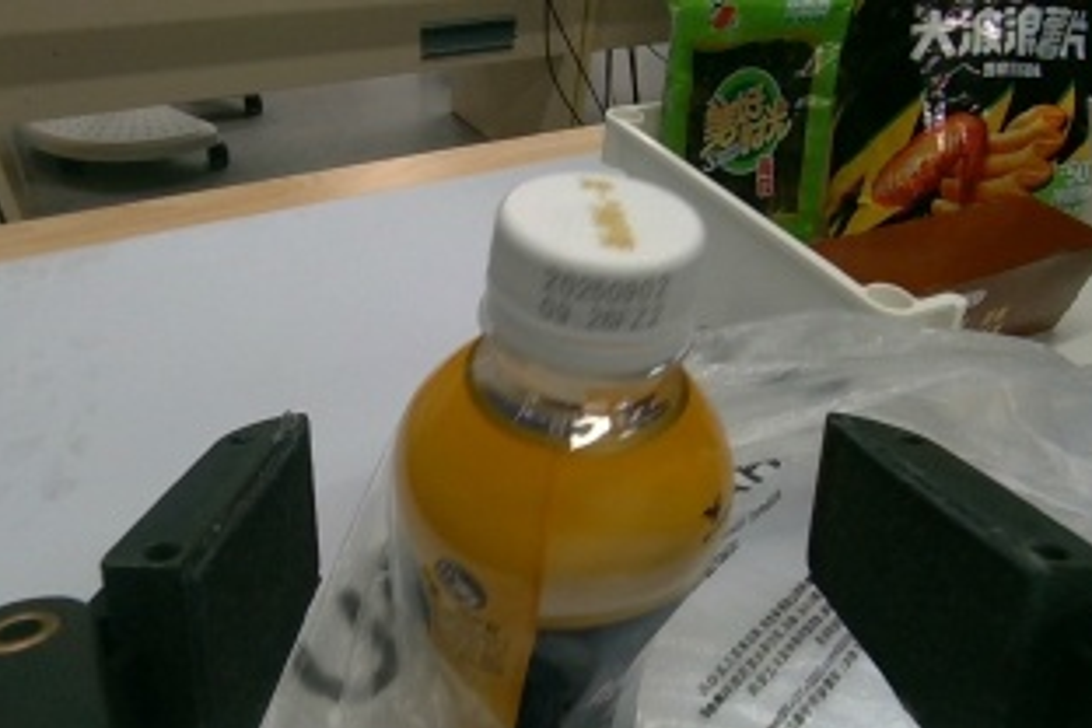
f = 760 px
> If the gripper ignored the item closer to the image's top edge, which of the green packet at 757,47 or the bottle at 561,449 would it pick?
[1] the green packet
[2] the bottle
[2]
> If someone pokes the left side of the bottle at 561,449 from the camera's perspective, does it slide farther or closer with respect to the green packet at 757,47?
[1] farther
[2] closer
[2]
> If the bottle at 561,449 is ranked as less distant from the camera than the green packet at 757,47, is that ranking correct or wrong?
[1] wrong
[2] correct
[2]
> Would you need to subtract from the green packet at 757,47's x-coordinate to reach the centre's x?
[1] no
[2] yes
[2]
